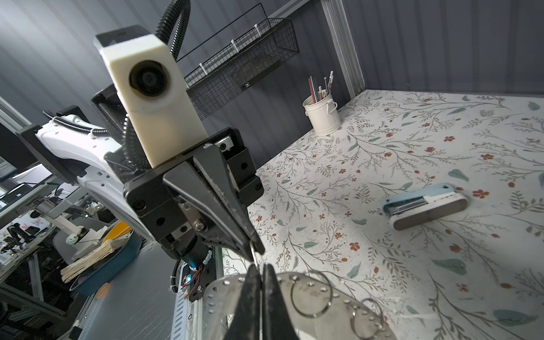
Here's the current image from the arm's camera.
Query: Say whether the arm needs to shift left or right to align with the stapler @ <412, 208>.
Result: right
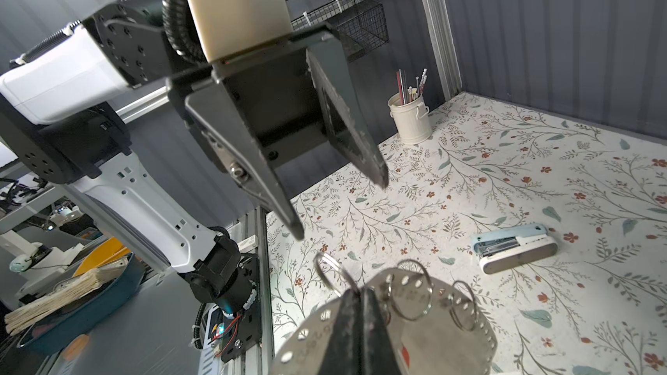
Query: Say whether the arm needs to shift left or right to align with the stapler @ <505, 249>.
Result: right
